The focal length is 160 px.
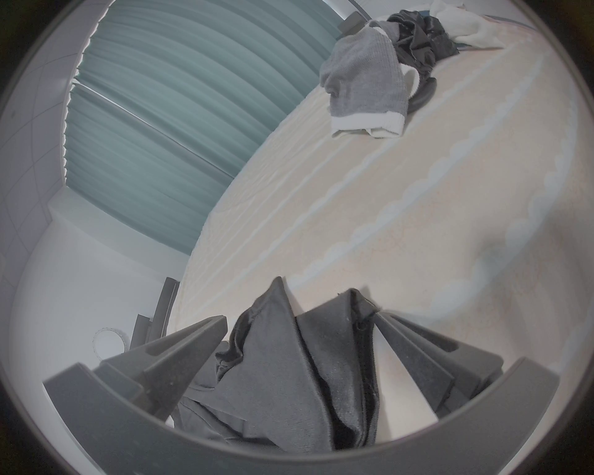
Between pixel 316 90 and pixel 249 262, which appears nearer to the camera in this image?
pixel 249 262

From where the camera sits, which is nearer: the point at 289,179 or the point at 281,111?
the point at 289,179

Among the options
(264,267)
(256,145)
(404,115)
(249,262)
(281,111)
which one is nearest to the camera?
(404,115)

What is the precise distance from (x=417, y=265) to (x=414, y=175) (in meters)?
0.080

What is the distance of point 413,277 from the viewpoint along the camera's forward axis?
8.8 cm

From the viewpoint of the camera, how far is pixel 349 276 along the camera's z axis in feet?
0.407

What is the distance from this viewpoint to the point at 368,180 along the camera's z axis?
0.502 feet

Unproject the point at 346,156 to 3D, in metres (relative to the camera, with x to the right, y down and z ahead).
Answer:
(0.068, -0.111, 0.200)

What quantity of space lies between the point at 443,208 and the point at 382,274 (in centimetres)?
6.5

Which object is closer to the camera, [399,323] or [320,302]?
[399,323]

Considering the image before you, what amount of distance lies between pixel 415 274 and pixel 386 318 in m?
0.036

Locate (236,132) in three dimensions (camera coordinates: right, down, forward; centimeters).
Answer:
(-51.7, -89.9, 117.3)

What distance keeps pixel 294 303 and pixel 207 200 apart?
6.019 feet

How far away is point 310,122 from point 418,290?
0.489 metres

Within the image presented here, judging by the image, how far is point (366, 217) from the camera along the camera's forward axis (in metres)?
0.136

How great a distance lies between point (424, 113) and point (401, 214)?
0.142 metres

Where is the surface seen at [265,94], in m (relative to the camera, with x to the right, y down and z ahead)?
(-0.246, -1.114, 0.980)

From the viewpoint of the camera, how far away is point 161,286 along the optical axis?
1786 mm

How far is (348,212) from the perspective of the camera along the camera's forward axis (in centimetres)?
15.5

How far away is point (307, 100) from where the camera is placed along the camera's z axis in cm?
65.8

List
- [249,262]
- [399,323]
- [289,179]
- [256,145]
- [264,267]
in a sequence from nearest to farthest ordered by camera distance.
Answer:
1. [399,323]
2. [264,267]
3. [249,262]
4. [289,179]
5. [256,145]

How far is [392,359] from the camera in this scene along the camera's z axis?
0.241ft

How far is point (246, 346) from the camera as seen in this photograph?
16.6 centimetres
